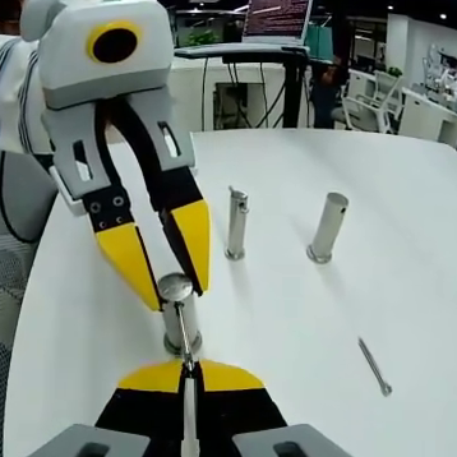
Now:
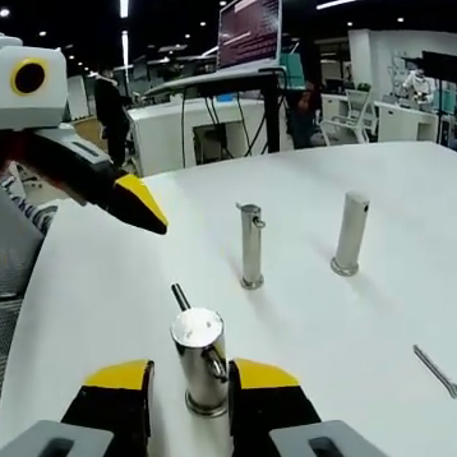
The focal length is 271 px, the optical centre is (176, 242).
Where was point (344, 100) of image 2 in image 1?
[372, 79]
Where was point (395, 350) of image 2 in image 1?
[342, 340]
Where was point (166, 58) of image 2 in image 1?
[196, 9]
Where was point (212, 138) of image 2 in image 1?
[233, 95]
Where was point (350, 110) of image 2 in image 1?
[376, 91]
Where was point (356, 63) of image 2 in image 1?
[391, 46]
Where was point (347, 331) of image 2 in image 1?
[305, 312]
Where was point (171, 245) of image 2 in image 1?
hidden
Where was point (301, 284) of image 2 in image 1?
[276, 263]
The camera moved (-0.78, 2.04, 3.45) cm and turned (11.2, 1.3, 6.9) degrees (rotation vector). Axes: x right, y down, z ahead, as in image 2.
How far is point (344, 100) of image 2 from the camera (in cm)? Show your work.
Same point in image 1: (372, 79)
Lens distortion: too large to triangulate
Estimated depth ≈ 274.3 cm
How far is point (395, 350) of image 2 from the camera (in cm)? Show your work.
Same point in image 1: (342, 340)
Lens distortion: too large to triangulate
Estimated depth ≈ 12.0 cm
